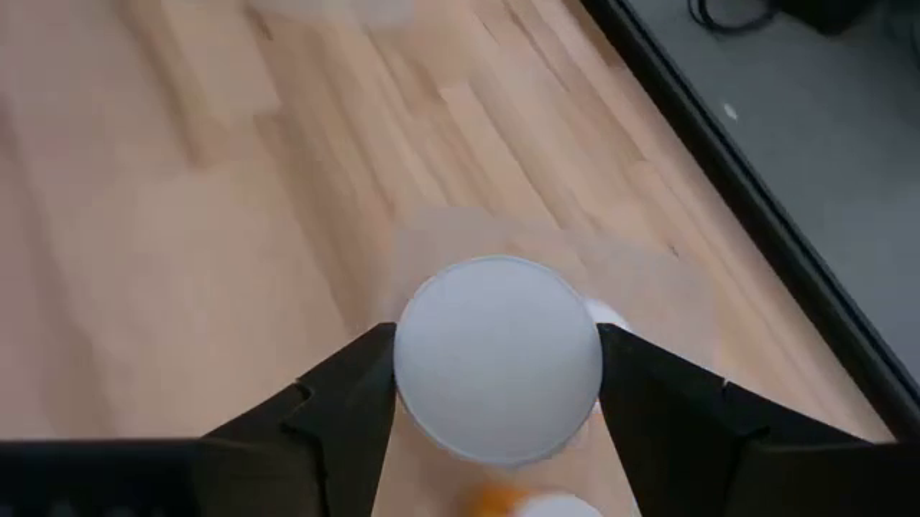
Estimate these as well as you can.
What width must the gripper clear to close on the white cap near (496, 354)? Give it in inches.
Approximately 1.7in.

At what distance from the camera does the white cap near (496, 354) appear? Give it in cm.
Approximately 9.7cm.

